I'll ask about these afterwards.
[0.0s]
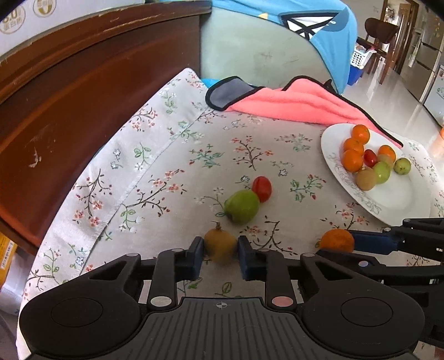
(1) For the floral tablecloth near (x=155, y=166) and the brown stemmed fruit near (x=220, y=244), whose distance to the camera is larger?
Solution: the floral tablecloth
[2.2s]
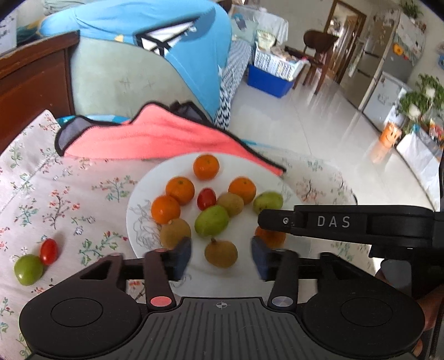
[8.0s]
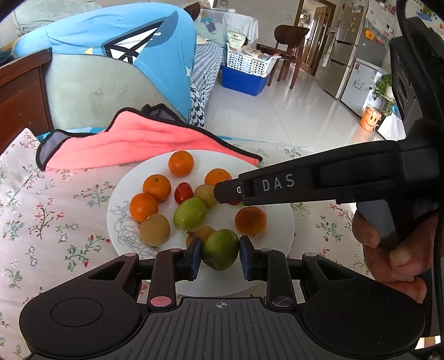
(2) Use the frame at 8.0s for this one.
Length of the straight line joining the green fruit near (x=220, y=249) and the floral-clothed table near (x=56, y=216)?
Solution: 20.4 cm
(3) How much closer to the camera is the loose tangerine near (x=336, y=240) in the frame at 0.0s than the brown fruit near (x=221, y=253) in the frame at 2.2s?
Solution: 2.9 cm
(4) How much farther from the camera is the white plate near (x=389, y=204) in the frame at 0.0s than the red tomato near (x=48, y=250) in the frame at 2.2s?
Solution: 6.2 cm
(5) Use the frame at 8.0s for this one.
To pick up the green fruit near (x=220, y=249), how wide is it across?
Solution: 2.4 cm
